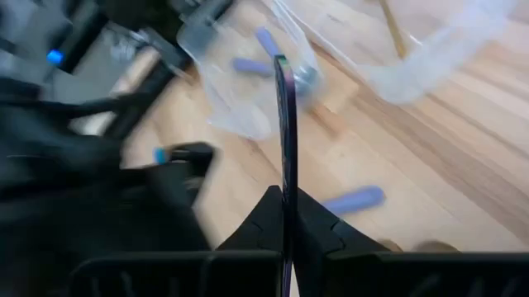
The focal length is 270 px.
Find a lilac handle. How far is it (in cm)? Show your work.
Position in the image: (366, 197)
Edges: (351, 192), (357, 211)
Span in pixels = sqrt((357 - 351)**2 + (211 - 192)**2) = 20 px
Physical span ~ 1.9 cm
Distance from the camera = focal length * physical span / span in pixels = 270 * 1.9 / 20 = 25.6 cm
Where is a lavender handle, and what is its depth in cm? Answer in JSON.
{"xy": [245, 65], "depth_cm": 41.0}
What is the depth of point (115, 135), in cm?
55.2
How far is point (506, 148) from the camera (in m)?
0.214
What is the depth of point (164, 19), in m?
0.450
